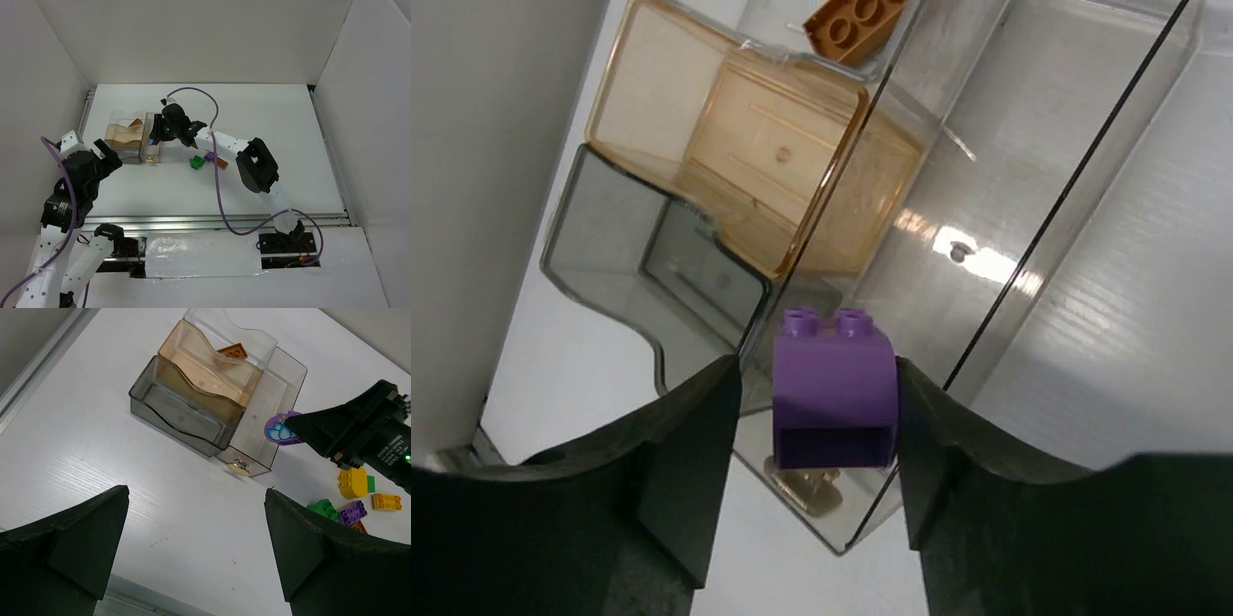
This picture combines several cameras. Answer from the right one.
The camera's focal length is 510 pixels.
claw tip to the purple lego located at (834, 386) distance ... 0.026 meters
